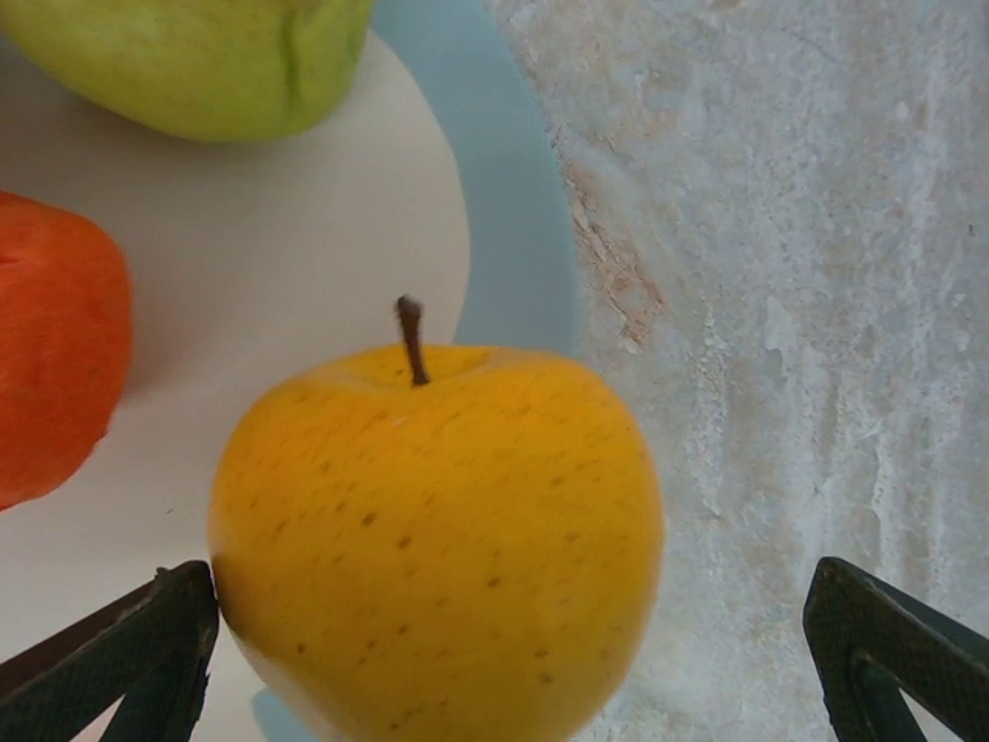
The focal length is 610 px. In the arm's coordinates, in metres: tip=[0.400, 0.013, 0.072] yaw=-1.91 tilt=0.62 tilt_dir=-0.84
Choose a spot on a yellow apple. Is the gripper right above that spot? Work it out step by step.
Yellow apple: at (439, 540)
Spot straight below the gripper: (513, 592)
Offset right in the picture ≈ -0.015 m
Offset up in the picture ≈ 0.012 m
Picture right, in the arm's axes = (cos(yaw), sin(yaw)) = (cos(-1.91), sin(-1.91)) = (-0.333, -0.943)
Picture up, in the arm's axes = (-sin(yaw), cos(yaw)) = (0.943, -0.333)
Move = offset right · picture right + offset up · picture up = -0.015 · (-0.333, -0.943) + 0.012 · (0.943, -0.333) = (0.016, 0.010) m
Target = tip + move = (0.400, 0.013) + (0.016, 0.010) = (0.416, 0.023) m
Length of the move = √(0.016² + 0.010²) = 0.019 m
Lined up (within 0.02 m)? 0.019 < 0.02, so yes
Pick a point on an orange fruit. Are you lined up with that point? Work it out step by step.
Orange fruit: at (54, 371)
Spot straight below the gripper: (513, 592)
Offset right in the picture ≈ -0.068 m
Offset up in the picture ≈ 0.034 m
Picture right, in the arm's axes = (cos(yaw), sin(yaw)) = (cos(-1.91), sin(-1.91)) = (-0.333, -0.943)
Picture up, in the arm's axes = (-sin(yaw), cos(yaw)) = (0.943, -0.333)
Move = offset right · picture right + offset up · picture up = -0.068 · (-0.333, -0.943) + 0.034 · (0.943, -0.333) = (0.055, 0.053) m
Target = tip + move = (0.400, 0.013) + (0.055, 0.053) = (0.455, 0.066) m
Length of the move = √(0.055² + 0.053²) = 0.076 m
Lined up (within 0.02 m)? 0.076 ≥ 0.02, so no
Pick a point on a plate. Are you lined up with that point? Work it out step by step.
Plate: at (510, 232)
Spot straight below the gripper: (513, 592)
Offset right in the picture ≈ 0.020 m
Offset up in the picture ≈ 0.078 m
Picture right, in the arm's axes = (cos(yaw), sin(yaw)) = (cos(-1.91), sin(-1.91)) = (-0.333, -0.943)
Picture up, in the arm's axes = (-sin(yaw), cos(yaw)) = (0.943, -0.333)
Move = offset right · picture right + offset up · picture up = 0.020 · (-0.333, -0.943) + 0.078 · (0.943, -0.333) = (0.067, -0.045) m
Target = tip + move = (0.400, 0.013) + (0.067, -0.045) = (0.467, -0.032) m
Length of the move = √(0.067² + (-0.045)²) = 0.081 m
Lined up (within 0.02 m)? 0.081 ≥ 0.02, so no
